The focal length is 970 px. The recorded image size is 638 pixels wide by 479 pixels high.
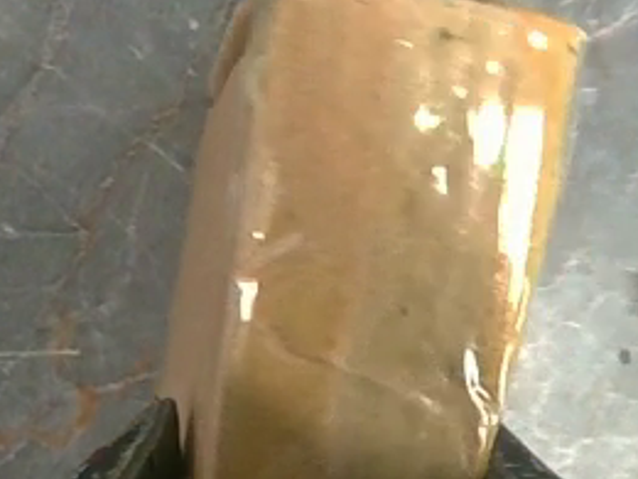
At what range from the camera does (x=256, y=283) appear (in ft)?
0.367

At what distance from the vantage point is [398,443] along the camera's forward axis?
0.373 feet

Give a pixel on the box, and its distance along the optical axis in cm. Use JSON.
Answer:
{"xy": [374, 202], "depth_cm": 11.3}

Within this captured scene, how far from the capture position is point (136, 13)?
219 millimetres

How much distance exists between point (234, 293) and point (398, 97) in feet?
0.098

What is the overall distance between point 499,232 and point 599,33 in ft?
0.535

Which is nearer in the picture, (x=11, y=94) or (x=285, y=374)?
(x=285, y=374)

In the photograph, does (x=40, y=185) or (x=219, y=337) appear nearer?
(x=219, y=337)

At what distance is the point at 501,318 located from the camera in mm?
116

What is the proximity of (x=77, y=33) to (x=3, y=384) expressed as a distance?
8.0 centimetres

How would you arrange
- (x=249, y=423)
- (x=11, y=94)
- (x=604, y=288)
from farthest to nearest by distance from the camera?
1. (x=604, y=288)
2. (x=11, y=94)
3. (x=249, y=423)

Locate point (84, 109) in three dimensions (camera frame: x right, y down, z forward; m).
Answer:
(-0.052, -0.029, 0.216)

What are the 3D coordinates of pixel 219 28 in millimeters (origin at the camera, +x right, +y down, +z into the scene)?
(-23, -48, 225)

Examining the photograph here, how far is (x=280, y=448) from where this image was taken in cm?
11.2

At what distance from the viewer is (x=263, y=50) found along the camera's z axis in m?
0.114

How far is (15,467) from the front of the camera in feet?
0.709

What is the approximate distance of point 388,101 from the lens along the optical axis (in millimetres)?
113
